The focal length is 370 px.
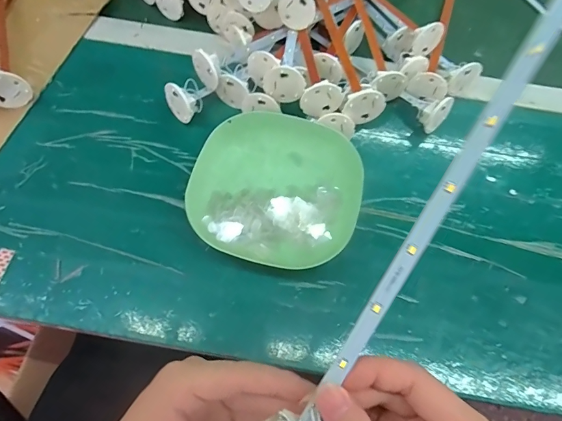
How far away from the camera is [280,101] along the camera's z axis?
0.355m

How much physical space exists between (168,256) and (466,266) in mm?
258

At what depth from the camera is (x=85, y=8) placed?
0.427m

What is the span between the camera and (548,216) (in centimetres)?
34.8

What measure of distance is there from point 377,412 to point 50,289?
0.260 m

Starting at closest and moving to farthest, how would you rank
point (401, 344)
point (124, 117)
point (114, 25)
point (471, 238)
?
1. point (401, 344)
2. point (471, 238)
3. point (124, 117)
4. point (114, 25)

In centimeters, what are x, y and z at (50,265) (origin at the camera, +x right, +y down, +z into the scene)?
(-19.1, 4.5, 30.2)

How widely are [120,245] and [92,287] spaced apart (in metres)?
0.040

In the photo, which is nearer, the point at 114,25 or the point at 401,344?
the point at 401,344

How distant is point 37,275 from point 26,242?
1.27 inches

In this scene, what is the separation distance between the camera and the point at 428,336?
29.2cm

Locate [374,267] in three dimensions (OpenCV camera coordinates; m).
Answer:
(0.080, 0.049, 0.313)

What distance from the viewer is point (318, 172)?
342 mm

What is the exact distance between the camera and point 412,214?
1.104ft

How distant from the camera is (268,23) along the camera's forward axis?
410 millimetres

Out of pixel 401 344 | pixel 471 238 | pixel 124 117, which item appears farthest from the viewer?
pixel 124 117

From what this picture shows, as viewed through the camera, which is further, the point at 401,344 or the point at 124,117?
the point at 124,117

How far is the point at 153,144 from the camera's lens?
359 millimetres

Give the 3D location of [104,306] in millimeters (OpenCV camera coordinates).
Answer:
(-140, 77, 290)

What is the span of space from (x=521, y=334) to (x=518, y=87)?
228mm

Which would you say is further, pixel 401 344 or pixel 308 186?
pixel 308 186

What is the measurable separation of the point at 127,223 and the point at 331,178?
187mm

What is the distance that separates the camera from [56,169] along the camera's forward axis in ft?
1.117
